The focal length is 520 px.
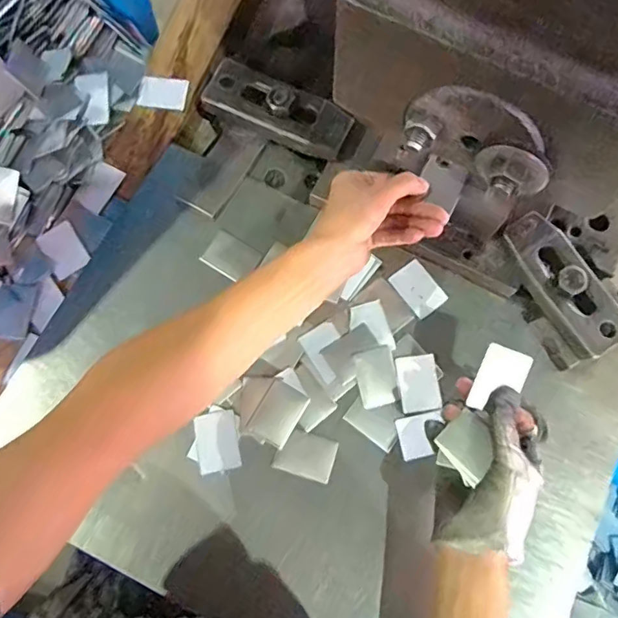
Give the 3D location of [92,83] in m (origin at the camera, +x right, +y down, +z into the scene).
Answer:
(-0.208, -0.217, 0.509)

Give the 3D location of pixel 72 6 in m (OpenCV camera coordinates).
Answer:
(-0.234, -0.299, 0.524)

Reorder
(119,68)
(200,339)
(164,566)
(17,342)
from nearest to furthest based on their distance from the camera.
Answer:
(200,339), (164,566), (17,342), (119,68)

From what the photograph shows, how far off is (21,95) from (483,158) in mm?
433

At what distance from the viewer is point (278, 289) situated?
13.91 inches

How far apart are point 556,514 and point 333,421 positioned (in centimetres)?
20.6

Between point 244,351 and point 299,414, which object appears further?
point 299,414

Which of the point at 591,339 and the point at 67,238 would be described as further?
the point at 67,238

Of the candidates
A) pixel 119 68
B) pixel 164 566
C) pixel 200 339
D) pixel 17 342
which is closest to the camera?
pixel 200 339

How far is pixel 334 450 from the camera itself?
43.7 cm

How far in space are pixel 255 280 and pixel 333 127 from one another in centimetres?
19.9

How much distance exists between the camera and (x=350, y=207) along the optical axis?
0.38 m

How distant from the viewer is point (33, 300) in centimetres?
48.2

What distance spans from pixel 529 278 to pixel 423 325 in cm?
9.9

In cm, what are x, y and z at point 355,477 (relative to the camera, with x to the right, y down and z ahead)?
(4.0, 14.1, 43.3)

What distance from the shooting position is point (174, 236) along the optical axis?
493 mm

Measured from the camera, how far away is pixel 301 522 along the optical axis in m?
0.42

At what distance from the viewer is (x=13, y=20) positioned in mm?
498

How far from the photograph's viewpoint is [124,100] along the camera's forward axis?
52.3 centimetres

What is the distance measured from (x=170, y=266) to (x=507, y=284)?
0.31 meters

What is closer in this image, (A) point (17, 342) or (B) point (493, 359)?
(B) point (493, 359)

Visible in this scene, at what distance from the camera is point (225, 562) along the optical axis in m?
0.42

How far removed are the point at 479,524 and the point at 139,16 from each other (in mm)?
539
